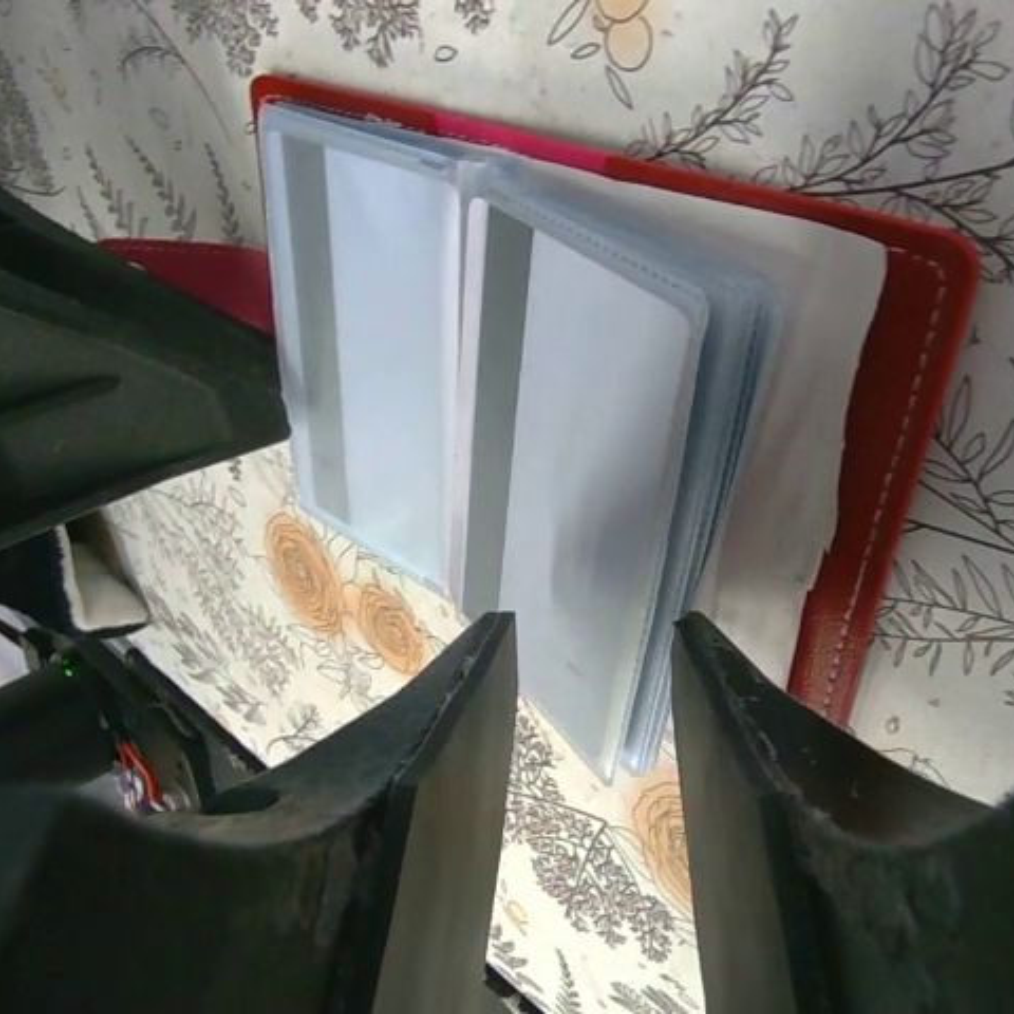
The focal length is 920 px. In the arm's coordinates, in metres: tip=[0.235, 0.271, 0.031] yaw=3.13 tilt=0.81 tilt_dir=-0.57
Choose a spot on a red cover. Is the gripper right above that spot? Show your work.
Red cover: pixel (932, 263)
Where the gripper would land: (628, 606)
Error right in the picture ≈ 0.037 m
Error up in the picture ≈ 0.060 m
Picture right, in the arm's axes = (cos(yaw), sin(yaw)) = (cos(3.13), sin(3.13)) = (-1.000, 0.012)
Picture up, in the arm's axes = (-sin(yaw), cos(yaw)) = (-0.012, -1.000)
Move = error right × picture right + error up × picture up = 0.037 × (-1.000, 0.012) + 0.060 × (-0.012, -1.000) = (-0.038, -0.060) m
Target = tip + move = (0.235, 0.271) + (-0.038, -0.060) = (0.197, 0.211) m
Length of the move = √((-0.038)² + (-0.060)²) = 0.071 m
Lined up (within 0.02 m)? 0.071 ≥ 0.02, so no
